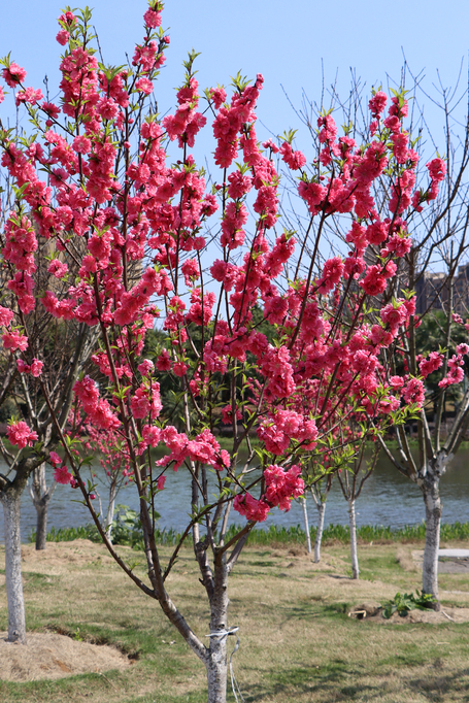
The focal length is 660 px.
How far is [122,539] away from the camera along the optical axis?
1592 centimetres

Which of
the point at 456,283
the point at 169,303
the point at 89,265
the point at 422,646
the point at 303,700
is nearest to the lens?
the point at 89,265

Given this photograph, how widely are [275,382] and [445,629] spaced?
21.0ft

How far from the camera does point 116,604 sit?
30.4 feet

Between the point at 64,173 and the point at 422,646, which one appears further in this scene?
the point at 422,646

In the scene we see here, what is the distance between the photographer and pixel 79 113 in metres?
3.50

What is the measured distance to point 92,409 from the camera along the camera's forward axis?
320cm

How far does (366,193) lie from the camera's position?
138 inches

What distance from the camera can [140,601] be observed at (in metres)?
9.49

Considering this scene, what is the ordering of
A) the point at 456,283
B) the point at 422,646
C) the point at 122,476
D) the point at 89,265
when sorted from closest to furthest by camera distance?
the point at 89,265 → the point at 422,646 → the point at 456,283 → the point at 122,476

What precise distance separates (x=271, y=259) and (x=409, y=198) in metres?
1.03

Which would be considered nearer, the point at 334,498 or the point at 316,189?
the point at 316,189

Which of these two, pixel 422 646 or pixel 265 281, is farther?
pixel 422 646

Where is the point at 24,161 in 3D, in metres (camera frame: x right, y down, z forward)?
(-1.00, -0.91, 3.12)

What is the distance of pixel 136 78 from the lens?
3.88 metres

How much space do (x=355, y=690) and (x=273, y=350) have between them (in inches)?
177

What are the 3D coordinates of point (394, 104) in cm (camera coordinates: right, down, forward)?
(98, -152, 415)

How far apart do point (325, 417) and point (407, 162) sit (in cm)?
197

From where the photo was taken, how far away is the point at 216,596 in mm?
3548

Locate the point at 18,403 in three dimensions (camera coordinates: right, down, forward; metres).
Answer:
(-2.82, 0.68, 8.48)

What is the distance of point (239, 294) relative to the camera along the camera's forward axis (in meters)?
3.56

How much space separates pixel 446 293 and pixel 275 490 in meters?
7.60

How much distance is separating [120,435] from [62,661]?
4.28 metres
